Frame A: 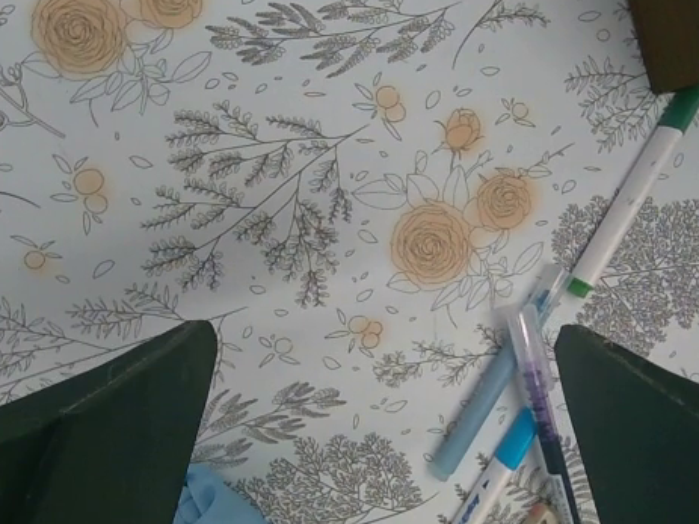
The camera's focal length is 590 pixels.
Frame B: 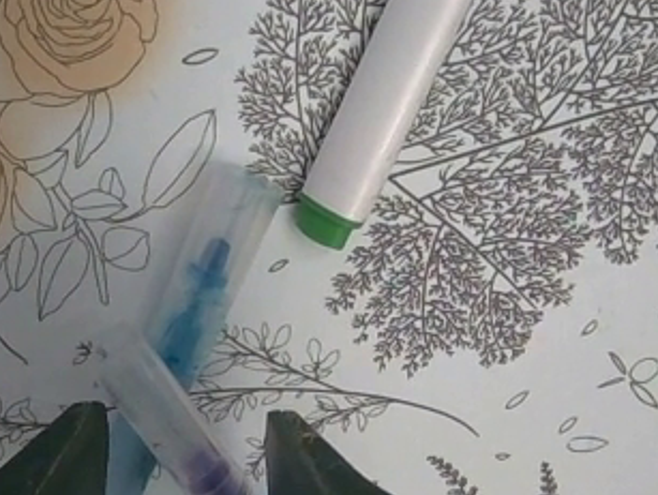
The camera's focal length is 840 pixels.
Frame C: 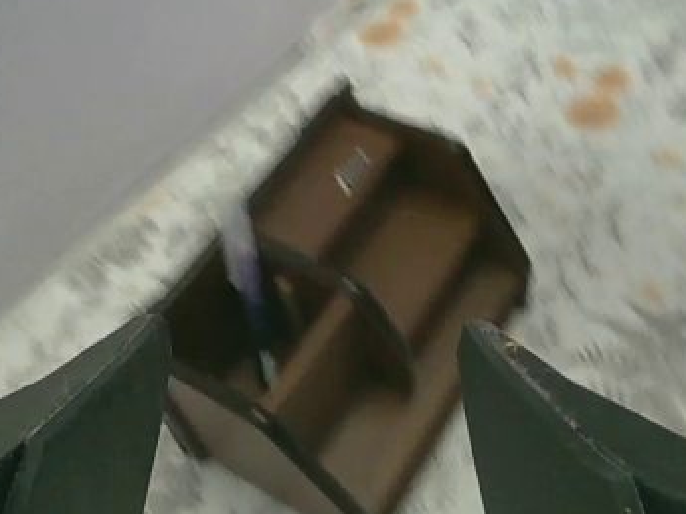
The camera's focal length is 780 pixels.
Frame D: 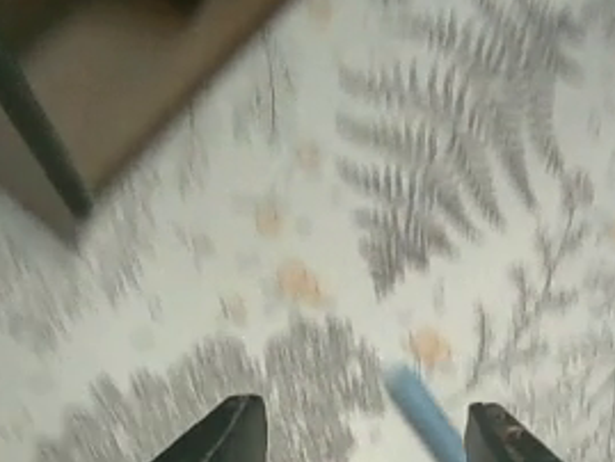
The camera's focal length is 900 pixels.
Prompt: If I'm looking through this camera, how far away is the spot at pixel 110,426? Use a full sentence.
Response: The camera is separated from the spot at pixel 110,426 by 313 millimeters.

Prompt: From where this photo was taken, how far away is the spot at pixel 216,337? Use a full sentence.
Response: As far as I can tell, the spot at pixel 216,337 is 330 millimeters from the camera.

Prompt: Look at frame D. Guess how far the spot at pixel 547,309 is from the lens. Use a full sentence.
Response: The distance from the camera to the spot at pixel 547,309 is 371 millimeters.

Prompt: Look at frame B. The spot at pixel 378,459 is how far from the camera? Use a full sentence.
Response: The distance from the camera to the spot at pixel 378,459 is 186 millimeters.

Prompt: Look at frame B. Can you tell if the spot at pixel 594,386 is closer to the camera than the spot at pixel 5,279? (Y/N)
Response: N

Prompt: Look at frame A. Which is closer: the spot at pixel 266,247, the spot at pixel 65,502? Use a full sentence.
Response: In the depth comparison of the spot at pixel 266,247 and the spot at pixel 65,502, the closer one is the spot at pixel 65,502.

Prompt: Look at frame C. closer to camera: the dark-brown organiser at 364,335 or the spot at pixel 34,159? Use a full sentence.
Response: In the depth comparison of the dark-brown organiser at 364,335 and the spot at pixel 34,159, the closer one is the dark-brown organiser at 364,335.

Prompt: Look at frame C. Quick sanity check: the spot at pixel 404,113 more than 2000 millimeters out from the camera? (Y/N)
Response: N

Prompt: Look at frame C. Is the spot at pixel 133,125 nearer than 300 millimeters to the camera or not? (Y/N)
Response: N

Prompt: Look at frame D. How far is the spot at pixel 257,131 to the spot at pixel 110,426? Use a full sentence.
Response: The direct distance between the spot at pixel 257,131 and the spot at pixel 110,426 works out to 122 millimeters.

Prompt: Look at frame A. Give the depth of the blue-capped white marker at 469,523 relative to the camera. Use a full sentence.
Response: The estimated depth of the blue-capped white marker at 469,523 from the camera is 288 millimeters.

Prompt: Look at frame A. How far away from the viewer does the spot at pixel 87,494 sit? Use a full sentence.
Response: The spot at pixel 87,494 is at a depth of 92 millimeters.

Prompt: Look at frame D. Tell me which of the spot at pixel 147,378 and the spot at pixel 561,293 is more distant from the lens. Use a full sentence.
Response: Between the spot at pixel 147,378 and the spot at pixel 561,293, the more distant from the lens is the spot at pixel 561,293.

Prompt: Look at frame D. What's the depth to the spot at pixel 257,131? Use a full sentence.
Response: The spot at pixel 257,131 sits 350 millimeters from the camera.

